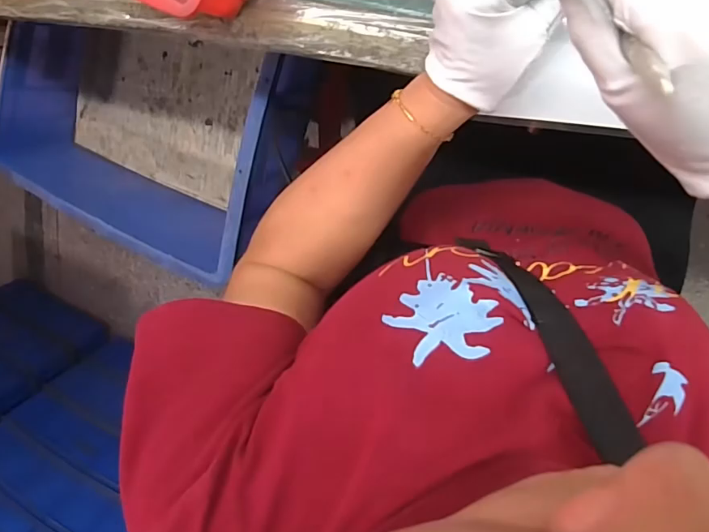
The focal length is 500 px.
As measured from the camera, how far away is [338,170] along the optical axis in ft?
1.09

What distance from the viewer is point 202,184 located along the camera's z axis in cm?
80.9

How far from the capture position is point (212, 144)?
2.575 feet

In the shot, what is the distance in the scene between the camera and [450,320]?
0.22 meters

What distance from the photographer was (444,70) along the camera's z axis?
10.84 inches

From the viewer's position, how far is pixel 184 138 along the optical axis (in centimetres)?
79.7

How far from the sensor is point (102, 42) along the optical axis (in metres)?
0.81

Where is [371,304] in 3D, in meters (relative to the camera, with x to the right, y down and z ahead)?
(0.008, 0.018, 0.241)

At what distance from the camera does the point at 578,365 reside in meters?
0.21

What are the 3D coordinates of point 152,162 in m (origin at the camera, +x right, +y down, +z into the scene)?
(-0.368, -0.169, 0.830)

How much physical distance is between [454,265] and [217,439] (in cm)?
14.2

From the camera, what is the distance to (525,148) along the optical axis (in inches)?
37.43

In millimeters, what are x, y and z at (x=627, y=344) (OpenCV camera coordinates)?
(127, 41, 210)
